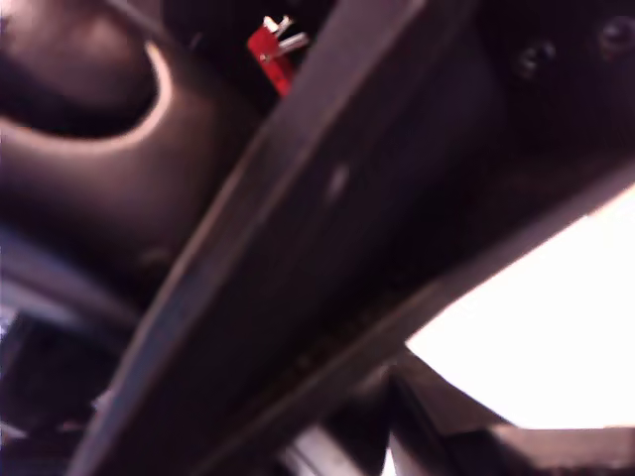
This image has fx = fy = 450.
how far apart the black bar located at (x=299, y=248) and pixel (x=434, y=226)
Give it in millimetres.
=> 19 mm
How far is pixel (x=334, y=262) to pixel (x=307, y=451)?
A: 39 mm B: 11 mm C: 73 mm D: 21 mm
=> A
The black bar located at (x=299, y=248) is how far from the camera?
A: 21 mm B: 46 mm C: 10 mm D: 5 mm
=> B
how far is it pixel (x=321, y=290) to pixel (x=258, y=265)
Give it in millimetres.
=> 8 mm
